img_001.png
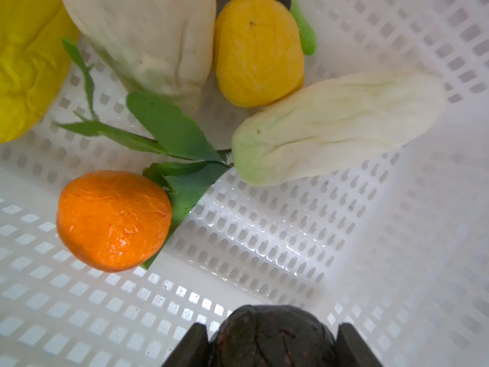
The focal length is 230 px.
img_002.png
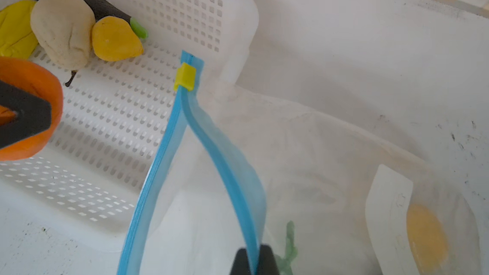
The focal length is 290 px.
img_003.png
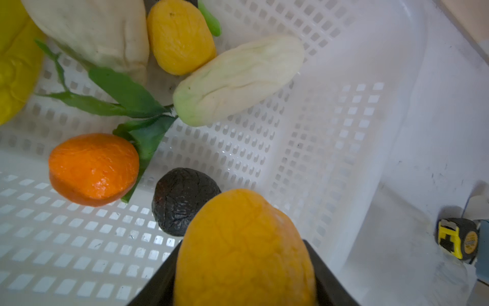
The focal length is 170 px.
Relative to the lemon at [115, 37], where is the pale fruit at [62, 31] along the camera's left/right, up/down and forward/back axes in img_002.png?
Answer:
Left 2.1 inches / up 0.1 inches / back 0.8 inches.
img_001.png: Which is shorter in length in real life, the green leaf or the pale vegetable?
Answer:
The green leaf.
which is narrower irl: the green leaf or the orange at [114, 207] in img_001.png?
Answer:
The green leaf.
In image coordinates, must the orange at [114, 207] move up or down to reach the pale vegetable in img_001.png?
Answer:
Up.
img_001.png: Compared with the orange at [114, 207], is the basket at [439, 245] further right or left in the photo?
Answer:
Right.
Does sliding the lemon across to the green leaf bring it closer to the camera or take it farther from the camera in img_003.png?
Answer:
Farther.
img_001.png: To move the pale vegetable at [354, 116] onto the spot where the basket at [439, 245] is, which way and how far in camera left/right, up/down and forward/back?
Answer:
Right 2.3 inches / down 2.8 inches / forward 0.5 inches.
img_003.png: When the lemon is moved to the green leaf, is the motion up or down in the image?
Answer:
Up.
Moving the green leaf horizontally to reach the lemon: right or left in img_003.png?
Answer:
Right.
